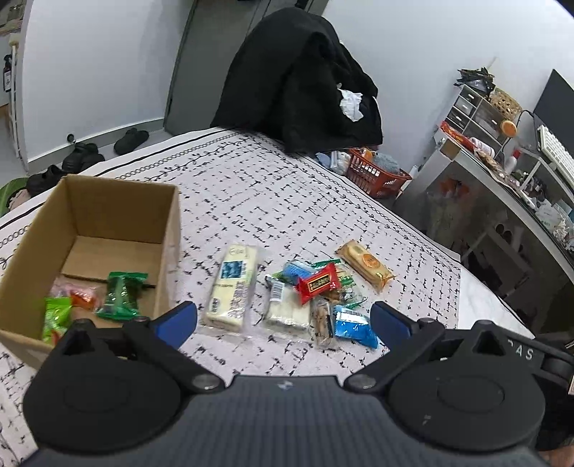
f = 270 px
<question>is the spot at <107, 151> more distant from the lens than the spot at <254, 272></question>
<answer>yes</answer>
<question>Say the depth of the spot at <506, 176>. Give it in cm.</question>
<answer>45.3 cm</answer>
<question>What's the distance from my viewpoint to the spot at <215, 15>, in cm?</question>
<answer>95.5 cm</answer>
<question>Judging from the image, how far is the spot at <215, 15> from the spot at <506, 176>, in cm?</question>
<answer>140.8 cm</answer>
